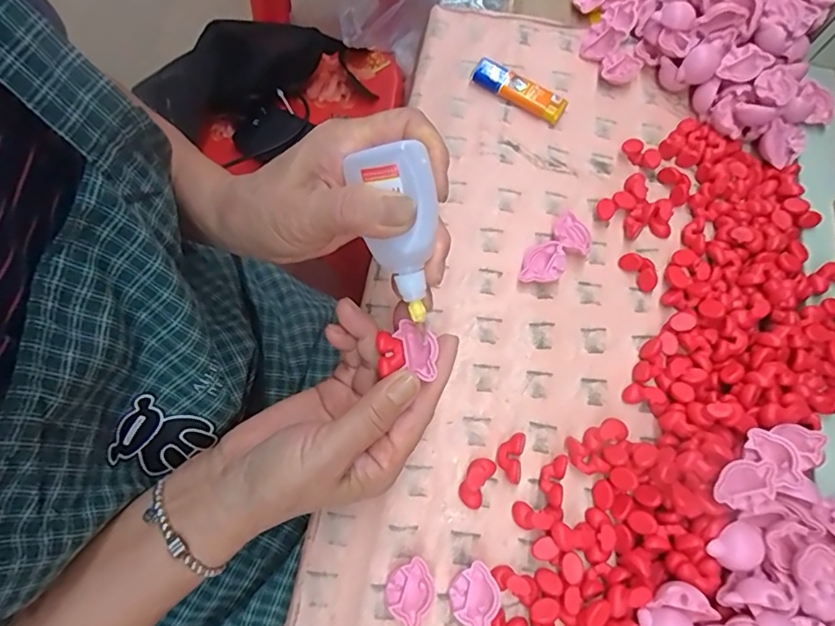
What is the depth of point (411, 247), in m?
0.265
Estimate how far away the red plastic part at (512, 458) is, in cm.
34.0
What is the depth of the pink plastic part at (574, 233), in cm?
38.6
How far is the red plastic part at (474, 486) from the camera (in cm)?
33.3
